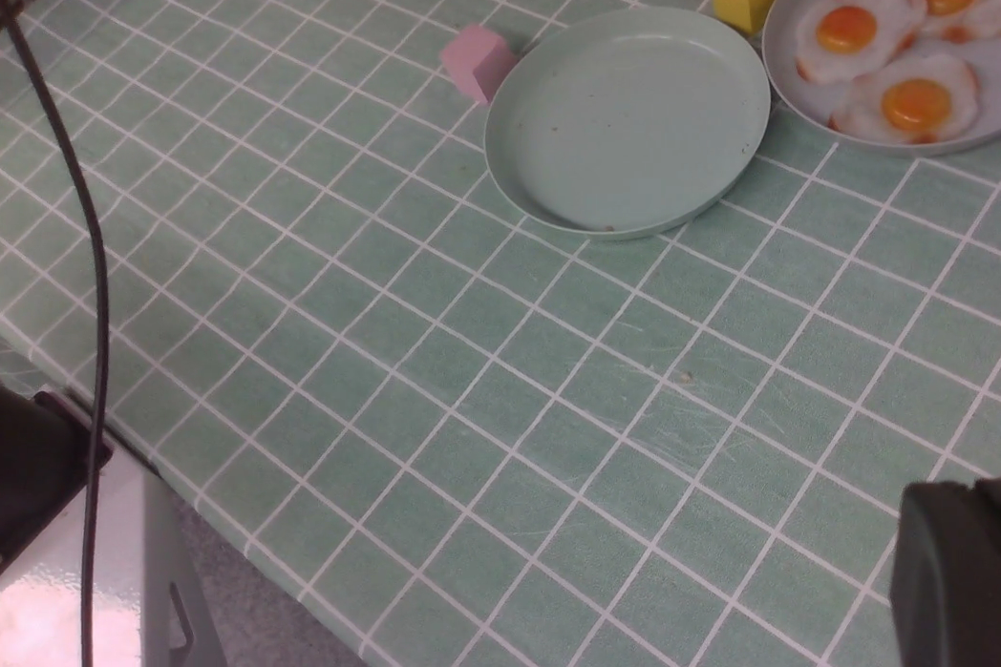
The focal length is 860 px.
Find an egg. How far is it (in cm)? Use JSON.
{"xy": [861, 24], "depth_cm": 56.0}
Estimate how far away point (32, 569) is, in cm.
51.5
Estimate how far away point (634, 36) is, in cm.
60.3
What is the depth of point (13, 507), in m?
0.491
